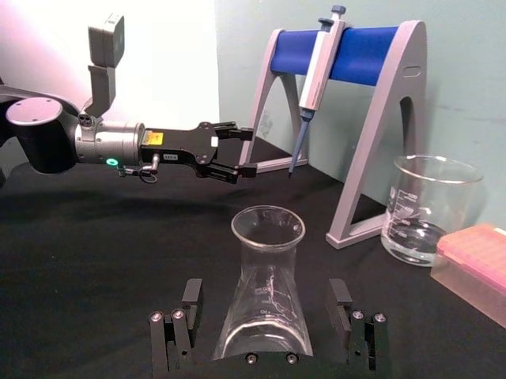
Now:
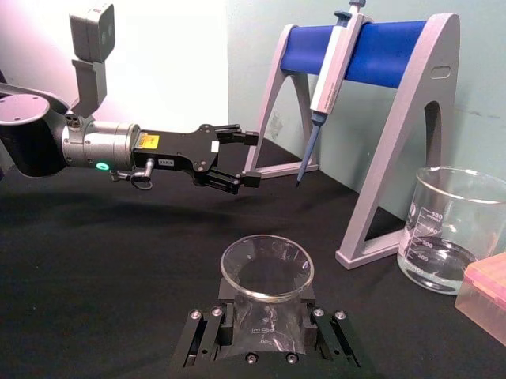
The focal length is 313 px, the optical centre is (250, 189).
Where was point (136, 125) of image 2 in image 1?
[141, 124]
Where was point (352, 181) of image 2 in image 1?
[338, 172]
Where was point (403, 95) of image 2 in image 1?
[380, 92]
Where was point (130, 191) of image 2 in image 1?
[132, 187]
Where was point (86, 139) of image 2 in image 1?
[97, 137]
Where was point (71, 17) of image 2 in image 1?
[89, 28]
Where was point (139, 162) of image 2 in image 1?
[145, 157]
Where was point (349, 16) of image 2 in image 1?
[331, 22]
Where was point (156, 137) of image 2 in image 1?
[161, 134]
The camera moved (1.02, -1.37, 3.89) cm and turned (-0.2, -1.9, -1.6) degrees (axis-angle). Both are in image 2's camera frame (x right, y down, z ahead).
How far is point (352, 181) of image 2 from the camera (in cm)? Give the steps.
In image 1: (338, 172)
Lens distortion: small
With the camera's turn undone = (338, 172) rotated by (0.2, 1.9, 1.6) degrees = (350, 173)
Parallax in y = 173 - 181 = -8 px, too small to triangulate
Estimated depth ≈ 57.6 cm
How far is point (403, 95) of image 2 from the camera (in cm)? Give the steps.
In image 1: (380, 92)
Lens distortion: small
With the camera's turn undone = (380, 92) rotated by (0.2, 1.9, 1.6) degrees = (395, 93)
Parallax in x = 395 - 403 = -8 px, too small to triangulate
Estimated depth ≈ 31.2 cm
